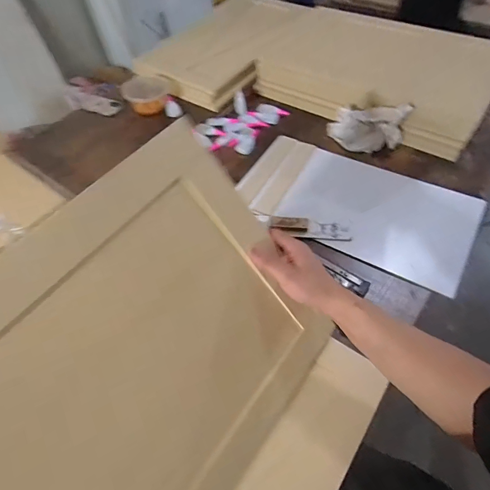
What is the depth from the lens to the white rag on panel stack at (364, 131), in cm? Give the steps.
Edges: (326, 128), (402, 124)
Actual size across the line of sight ≈ 21.4 cm
Apparent size = sqrt((402 - 326)^2 + (128 - 124)^2) = 76 px
Focal length ≈ 330 px
Distance = focal length * actual size / apparent size = 330 * 21.4 / 76 = 92.9 cm
